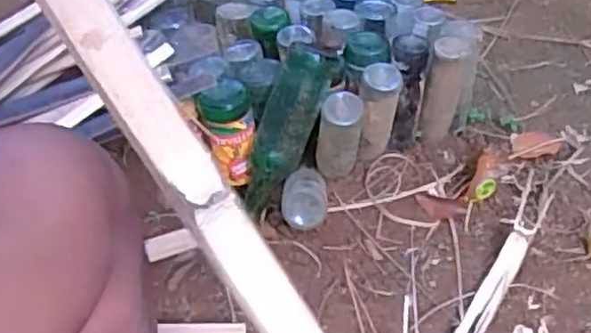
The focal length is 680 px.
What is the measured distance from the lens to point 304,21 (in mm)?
1103

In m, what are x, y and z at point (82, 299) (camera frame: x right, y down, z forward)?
(-0.149, 0.093, 0.499)

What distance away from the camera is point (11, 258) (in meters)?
0.46

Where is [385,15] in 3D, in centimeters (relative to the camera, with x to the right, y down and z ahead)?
(14.9, -25.1, 111.5)

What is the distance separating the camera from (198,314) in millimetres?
930

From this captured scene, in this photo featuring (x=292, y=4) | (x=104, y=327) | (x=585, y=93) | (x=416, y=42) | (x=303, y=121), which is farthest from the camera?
(x=585, y=93)

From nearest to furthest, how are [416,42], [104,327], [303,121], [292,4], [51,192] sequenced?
[51,192] → [104,327] → [303,121] → [416,42] → [292,4]

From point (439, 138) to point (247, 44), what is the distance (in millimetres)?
348

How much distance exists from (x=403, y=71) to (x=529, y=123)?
0.31 m

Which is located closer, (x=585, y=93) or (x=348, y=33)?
(x=348, y=33)

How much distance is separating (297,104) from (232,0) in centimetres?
30.5

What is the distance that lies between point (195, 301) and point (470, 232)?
1.326 feet

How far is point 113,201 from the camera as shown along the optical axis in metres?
0.51

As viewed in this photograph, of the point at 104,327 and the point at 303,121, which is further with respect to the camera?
the point at 303,121

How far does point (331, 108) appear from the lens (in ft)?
3.01

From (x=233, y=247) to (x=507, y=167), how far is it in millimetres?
857

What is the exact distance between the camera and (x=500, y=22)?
1.39 m

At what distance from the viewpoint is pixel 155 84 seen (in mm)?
282

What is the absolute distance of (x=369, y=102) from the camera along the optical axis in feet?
3.18

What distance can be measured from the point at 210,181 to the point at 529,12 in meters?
1.29

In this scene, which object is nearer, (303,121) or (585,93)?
(303,121)

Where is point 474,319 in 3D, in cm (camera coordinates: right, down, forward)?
(23.7, 20.3, 89.1)

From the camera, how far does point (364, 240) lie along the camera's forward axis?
3.186 feet
